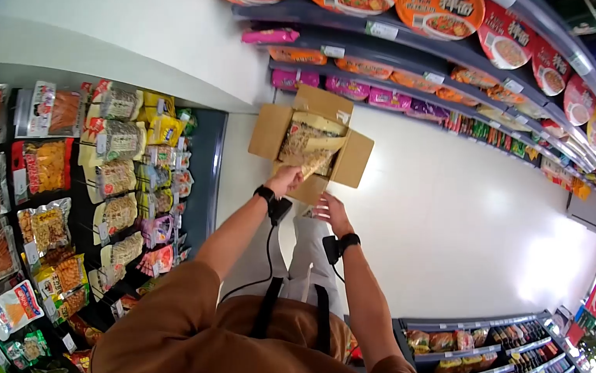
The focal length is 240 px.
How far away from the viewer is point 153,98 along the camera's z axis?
0.924 metres

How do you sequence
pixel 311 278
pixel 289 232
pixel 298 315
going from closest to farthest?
pixel 298 315 < pixel 311 278 < pixel 289 232

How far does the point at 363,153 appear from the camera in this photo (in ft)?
3.018

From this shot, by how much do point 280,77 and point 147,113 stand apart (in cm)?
59.6

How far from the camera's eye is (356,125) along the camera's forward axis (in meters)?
1.536

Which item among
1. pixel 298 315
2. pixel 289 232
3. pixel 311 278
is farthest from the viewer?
pixel 289 232

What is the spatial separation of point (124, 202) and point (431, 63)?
1.197 meters

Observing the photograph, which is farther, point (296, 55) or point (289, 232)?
point (289, 232)

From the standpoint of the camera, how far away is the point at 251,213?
50.4 cm

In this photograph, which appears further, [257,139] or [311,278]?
[257,139]

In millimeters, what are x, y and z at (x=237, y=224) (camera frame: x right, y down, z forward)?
(-119, 74, 459)

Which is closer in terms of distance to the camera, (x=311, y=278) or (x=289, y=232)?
(x=311, y=278)

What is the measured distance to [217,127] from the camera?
3.983 feet

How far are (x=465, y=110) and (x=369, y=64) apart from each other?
20.74 inches

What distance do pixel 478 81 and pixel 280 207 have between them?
685 mm

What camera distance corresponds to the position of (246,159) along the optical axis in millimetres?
1493

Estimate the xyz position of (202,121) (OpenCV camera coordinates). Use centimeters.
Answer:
(-51.6, -34.9, 119.7)

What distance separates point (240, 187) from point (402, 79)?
1.140m

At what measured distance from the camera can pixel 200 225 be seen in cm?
130.1

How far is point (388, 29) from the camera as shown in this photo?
41.7 centimetres

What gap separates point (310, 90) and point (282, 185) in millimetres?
462

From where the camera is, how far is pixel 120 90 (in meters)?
0.646

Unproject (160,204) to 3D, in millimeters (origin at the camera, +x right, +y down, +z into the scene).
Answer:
(-634, 79, 981)
